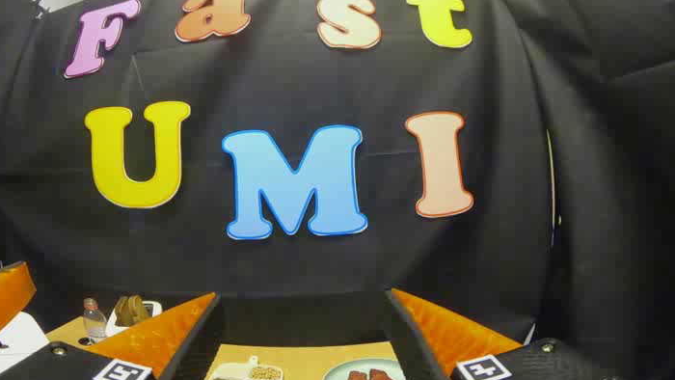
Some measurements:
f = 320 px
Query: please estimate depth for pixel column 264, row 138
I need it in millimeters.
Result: 739 mm
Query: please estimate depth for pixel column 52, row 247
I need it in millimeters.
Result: 617 mm
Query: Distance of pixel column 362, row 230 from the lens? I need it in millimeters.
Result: 763 mm
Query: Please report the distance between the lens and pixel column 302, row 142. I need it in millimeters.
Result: 750 mm
